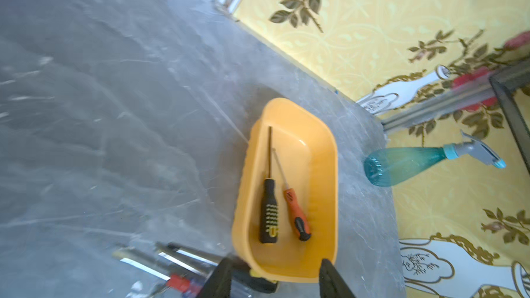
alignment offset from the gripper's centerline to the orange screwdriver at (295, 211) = Right: 0.039 meters; down: 0.138 meters.
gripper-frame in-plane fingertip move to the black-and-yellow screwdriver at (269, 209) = Left: 0.004 meters; down: 0.110 meters.
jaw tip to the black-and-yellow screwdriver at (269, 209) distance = 0.202 meters.
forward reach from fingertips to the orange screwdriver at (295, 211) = 0.197 meters.
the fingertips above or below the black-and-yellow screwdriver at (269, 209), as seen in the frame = Below.
